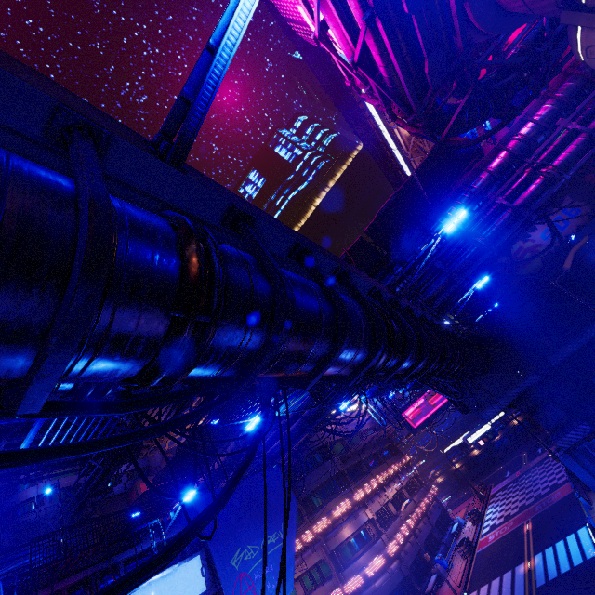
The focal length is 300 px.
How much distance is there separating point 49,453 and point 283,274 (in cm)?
262

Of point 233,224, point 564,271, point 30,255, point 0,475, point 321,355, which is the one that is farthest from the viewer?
point 0,475

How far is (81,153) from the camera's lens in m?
2.34

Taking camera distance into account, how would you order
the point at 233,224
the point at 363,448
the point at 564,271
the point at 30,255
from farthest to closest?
the point at 363,448, the point at 564,271, the point at 233,224, the point at 30,255

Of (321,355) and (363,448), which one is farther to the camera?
(363,448)

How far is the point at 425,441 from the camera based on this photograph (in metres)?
65.2

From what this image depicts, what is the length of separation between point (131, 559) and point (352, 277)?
16773mm

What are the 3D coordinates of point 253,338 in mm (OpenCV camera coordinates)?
(-500, 468, 3367)

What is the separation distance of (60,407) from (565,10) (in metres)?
12.3

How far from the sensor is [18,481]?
76.7ft

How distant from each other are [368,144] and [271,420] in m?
45.3

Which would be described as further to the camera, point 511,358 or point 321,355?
point 511,358

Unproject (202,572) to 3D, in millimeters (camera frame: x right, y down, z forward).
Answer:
(-4459, 12856, 13922)

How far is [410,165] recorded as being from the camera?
4900 centimetres

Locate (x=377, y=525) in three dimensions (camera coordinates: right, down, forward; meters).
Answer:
(7.65, 21.71, 28.30)

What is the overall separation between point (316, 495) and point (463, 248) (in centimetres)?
2681

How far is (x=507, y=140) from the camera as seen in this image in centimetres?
1908

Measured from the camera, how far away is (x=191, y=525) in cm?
281

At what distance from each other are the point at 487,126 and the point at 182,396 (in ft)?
71.7

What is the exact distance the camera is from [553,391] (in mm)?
25016

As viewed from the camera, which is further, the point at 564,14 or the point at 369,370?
the point at 564,14

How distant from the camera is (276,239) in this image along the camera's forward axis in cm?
495

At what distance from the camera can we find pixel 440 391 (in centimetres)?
1247
